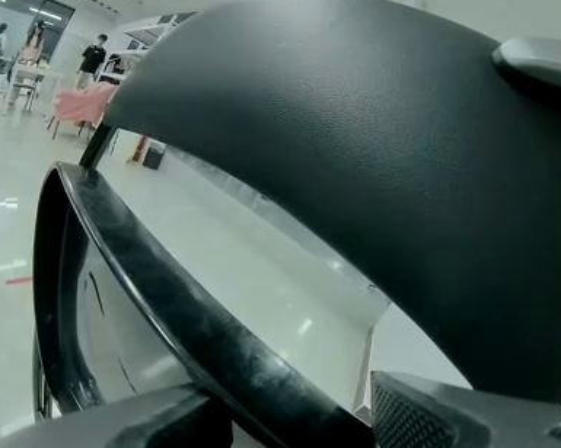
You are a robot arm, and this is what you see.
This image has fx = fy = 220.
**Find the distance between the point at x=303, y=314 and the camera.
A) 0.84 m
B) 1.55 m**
B) 1.55 m

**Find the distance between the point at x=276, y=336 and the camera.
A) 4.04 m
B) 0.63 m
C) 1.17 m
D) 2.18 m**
C) 1.17 m

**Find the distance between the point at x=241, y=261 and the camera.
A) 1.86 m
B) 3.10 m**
A) 1.86 m

